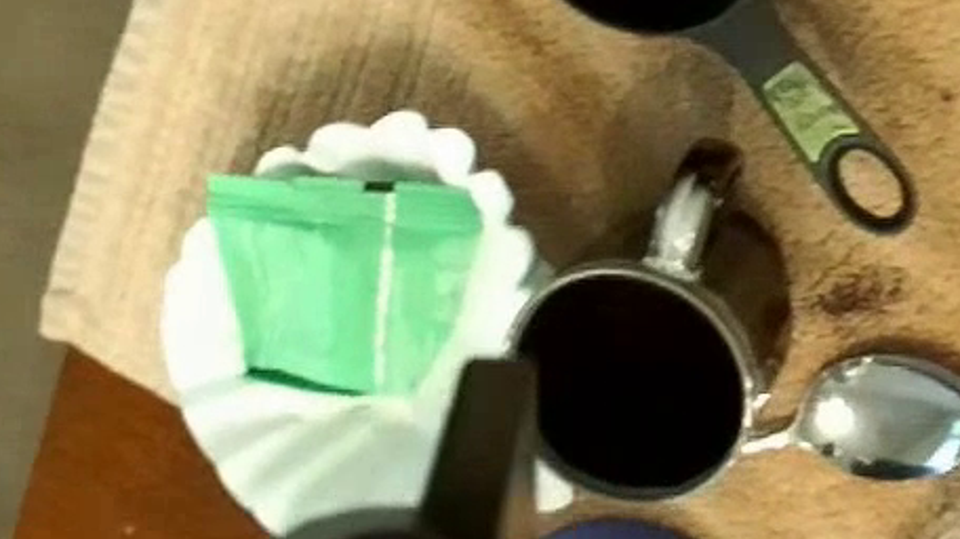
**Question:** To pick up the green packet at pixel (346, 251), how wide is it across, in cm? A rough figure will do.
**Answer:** 8

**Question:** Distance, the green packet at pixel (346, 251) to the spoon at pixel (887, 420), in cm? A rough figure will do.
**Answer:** 18

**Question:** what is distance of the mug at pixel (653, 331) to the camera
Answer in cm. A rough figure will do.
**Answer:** 47

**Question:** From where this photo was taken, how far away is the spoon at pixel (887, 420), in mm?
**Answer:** 481

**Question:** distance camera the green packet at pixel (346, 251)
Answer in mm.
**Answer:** 500

